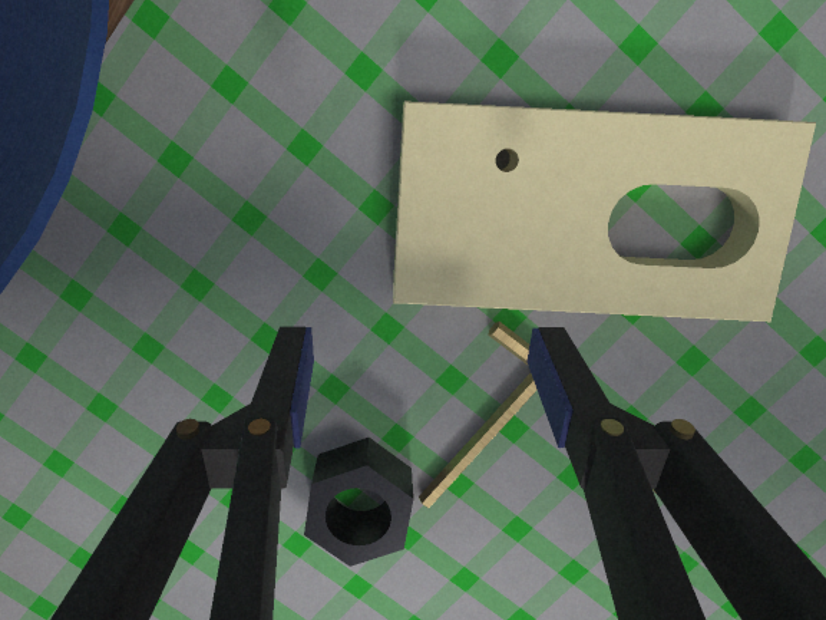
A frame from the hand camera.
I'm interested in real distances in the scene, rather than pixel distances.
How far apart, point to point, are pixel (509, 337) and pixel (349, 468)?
Approx. 7.7cm.
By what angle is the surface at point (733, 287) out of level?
Approx. 0°.
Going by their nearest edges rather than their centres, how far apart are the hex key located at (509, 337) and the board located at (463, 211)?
Approx. 0.8cm.
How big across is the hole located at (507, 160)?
Approx. 0.8cm.
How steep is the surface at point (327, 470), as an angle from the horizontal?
Approx. 90°.
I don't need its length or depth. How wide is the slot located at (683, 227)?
Approx. 2.8cm.
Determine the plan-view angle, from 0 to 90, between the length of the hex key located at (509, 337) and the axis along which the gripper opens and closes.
Approx. 53°.
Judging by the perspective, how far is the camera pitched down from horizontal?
Approx. 73°.
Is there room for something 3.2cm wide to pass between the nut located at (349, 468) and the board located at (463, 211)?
Yes.
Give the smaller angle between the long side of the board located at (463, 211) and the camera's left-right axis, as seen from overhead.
Approx. 4°.
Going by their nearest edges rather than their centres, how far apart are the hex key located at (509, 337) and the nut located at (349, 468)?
Approx. 0.5cm.
